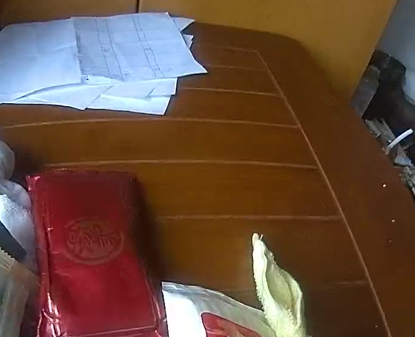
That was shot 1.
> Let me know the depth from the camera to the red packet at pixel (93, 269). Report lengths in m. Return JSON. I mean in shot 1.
{"value_m": 0.190}
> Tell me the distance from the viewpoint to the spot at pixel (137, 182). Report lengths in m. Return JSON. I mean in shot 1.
{"value_m": 0.291}
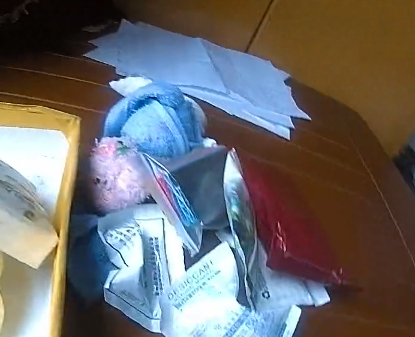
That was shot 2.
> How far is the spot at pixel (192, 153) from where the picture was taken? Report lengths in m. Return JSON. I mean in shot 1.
{"value_m": 0.328}
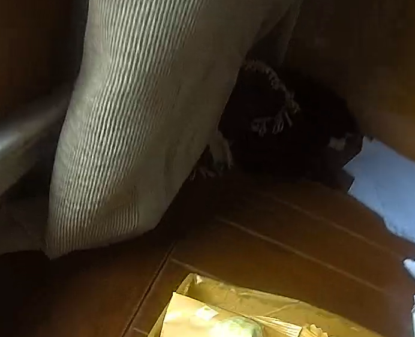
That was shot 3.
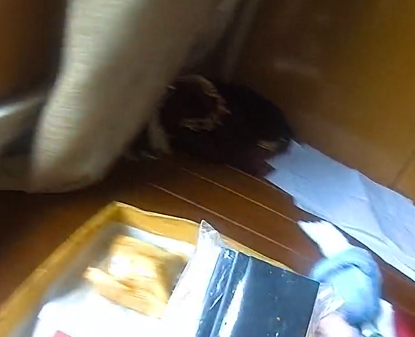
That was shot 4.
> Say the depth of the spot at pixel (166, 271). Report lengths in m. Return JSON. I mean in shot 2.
{"value_m": 0.210}
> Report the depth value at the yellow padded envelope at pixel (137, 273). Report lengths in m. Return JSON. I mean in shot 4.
{"value_m": 0.246}
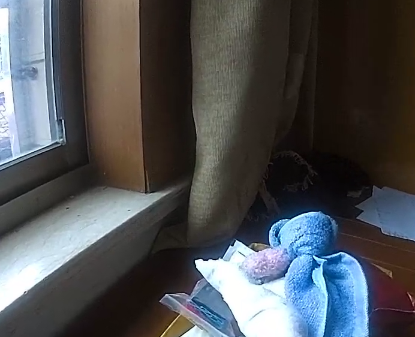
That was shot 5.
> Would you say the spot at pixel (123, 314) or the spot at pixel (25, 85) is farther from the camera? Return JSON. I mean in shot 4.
{"value": "spot at pixel (25, 85)"}
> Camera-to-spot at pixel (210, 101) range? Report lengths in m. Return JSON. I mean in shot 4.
{"value_m": 0.527}
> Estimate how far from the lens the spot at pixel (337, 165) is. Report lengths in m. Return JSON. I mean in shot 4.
{"value_m": 0.654}
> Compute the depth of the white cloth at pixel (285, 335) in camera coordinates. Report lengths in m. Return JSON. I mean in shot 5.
{"value_m": 0.233}
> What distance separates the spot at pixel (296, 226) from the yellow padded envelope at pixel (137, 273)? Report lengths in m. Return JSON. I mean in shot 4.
{"value_m": 0.251}
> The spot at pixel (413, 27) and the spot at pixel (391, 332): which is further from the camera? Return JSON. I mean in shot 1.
{"value": "spot at pixel (413, 27)"}
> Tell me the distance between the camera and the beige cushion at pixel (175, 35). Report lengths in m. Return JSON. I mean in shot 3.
{"value_m": 0.155}
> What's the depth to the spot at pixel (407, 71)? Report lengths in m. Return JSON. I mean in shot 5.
{"value_m": 0.706}
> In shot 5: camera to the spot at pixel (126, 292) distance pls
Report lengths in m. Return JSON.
{"value_m": 0.414}
